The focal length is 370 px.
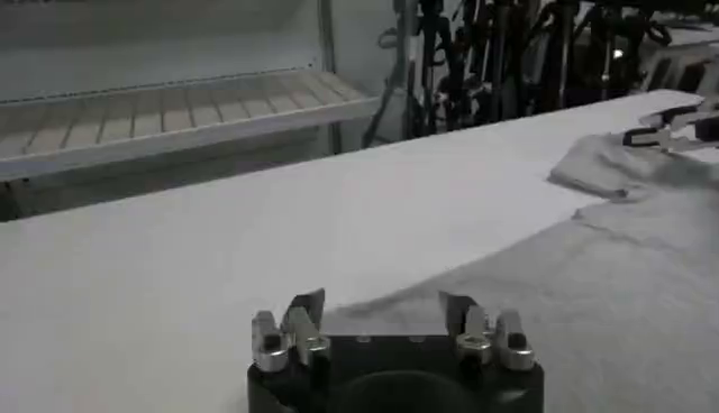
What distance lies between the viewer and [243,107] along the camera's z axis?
87.5 centimetres

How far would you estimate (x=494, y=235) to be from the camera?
34.7cm

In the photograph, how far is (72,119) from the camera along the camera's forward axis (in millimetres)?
811

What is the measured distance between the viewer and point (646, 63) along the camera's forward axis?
1.375 m

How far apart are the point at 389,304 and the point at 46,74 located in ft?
3.521

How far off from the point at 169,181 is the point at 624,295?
1.136m

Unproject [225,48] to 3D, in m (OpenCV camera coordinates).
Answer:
(-0.381, -0.457, 1.038)

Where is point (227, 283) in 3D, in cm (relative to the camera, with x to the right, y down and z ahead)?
(-10.8, 5.8, 29.9)

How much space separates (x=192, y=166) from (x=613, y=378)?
1134 millimetres

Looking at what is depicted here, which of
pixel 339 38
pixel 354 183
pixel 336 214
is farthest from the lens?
pixel 339 38

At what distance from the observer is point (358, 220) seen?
369 mm

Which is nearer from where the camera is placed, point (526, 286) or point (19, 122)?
point (526, 286)

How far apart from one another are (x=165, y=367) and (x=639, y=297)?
13.44 inches

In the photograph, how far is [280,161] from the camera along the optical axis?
4.006 feet

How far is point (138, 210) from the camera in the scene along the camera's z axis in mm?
389

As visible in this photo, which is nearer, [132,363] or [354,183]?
[132,363]

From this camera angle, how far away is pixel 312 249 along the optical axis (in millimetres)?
333

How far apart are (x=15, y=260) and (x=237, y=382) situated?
256 mm

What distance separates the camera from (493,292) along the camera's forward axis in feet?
0.940

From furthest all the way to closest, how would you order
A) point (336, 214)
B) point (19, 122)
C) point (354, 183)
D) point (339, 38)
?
point (339, 38)
point (19, 122)
point (354, 183)
point (336, 214)

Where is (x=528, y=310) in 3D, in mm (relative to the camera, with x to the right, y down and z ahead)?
(123, 72, 270)

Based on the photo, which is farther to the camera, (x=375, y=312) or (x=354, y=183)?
(x=354, y=183)

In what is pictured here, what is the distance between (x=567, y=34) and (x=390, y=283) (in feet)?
4.280
